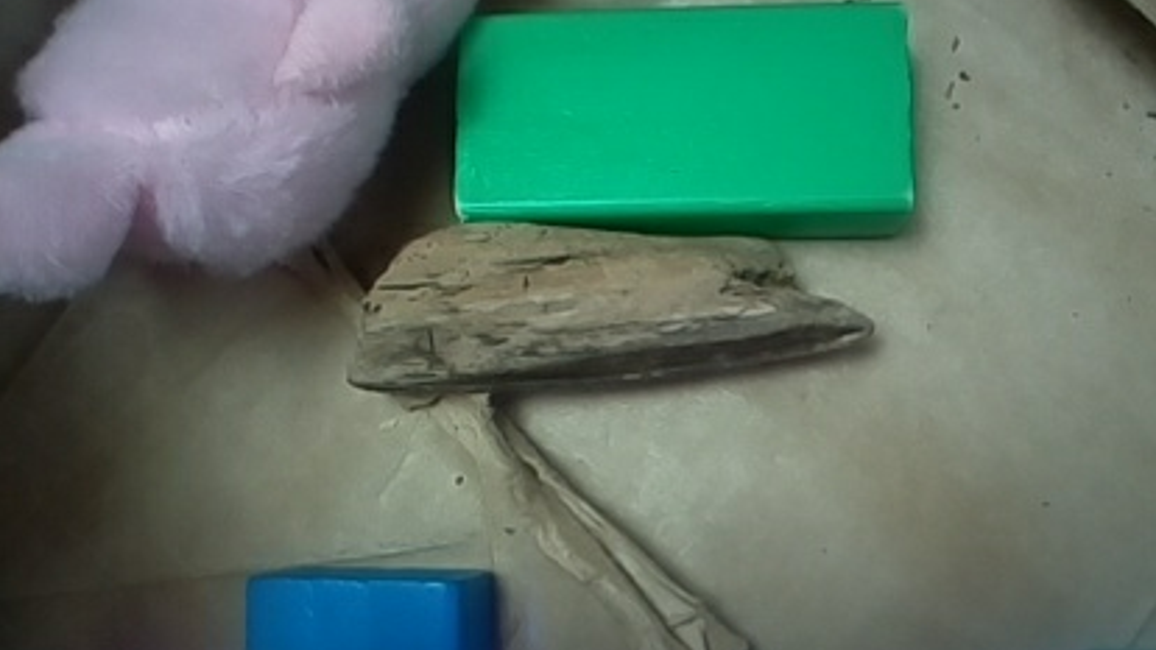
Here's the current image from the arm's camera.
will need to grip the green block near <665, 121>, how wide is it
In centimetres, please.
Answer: 3.2 centimetres
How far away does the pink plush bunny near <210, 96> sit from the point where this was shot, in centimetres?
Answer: 10.5 centimetres
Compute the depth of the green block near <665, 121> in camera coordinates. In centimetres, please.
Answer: 12.8 centimetres
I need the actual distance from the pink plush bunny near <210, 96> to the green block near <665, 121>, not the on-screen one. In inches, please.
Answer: 2.3 inches
